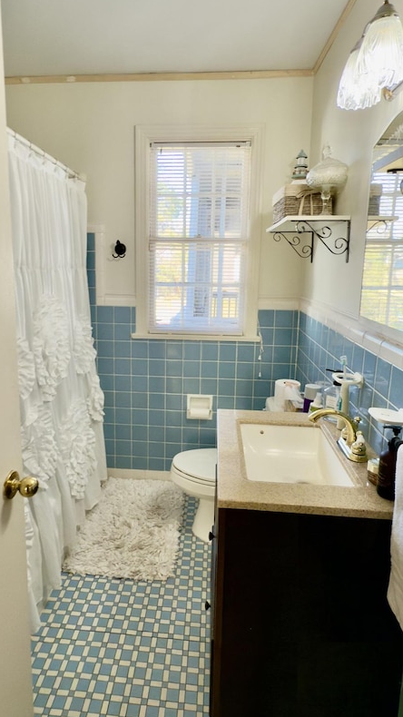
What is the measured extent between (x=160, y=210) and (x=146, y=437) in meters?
1.44

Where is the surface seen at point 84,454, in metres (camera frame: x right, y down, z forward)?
(-0.63, 0.51, 2.27)

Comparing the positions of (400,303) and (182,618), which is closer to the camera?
(400,303)

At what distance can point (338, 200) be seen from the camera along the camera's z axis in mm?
1859

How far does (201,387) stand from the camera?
2.71 metres

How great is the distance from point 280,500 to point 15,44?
2.41 meters

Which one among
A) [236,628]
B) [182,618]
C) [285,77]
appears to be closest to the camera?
[236,628]

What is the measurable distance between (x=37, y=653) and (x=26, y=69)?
112 inches

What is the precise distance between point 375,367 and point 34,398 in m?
1.28

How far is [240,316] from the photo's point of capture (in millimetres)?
2643

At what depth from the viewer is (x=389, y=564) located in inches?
45.1

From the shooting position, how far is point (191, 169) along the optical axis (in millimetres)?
2454

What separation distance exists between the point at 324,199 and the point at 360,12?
695mm

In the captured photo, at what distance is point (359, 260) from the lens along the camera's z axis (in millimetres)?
1582

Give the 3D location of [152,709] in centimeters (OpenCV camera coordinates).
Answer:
(-17, 117, 150)

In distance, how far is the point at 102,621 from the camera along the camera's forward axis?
5.96 feet

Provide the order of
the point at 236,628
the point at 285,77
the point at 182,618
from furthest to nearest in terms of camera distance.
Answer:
the point at 285,77, the point at 182,618, the point at 236,628

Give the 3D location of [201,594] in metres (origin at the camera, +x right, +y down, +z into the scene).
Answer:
(-0.01, 1.05, 1.99)

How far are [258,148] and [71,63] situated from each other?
3.75 ft

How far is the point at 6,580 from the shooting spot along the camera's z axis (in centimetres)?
99

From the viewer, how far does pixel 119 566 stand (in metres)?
2.08

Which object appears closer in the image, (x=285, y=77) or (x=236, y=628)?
(x=236, y=628)
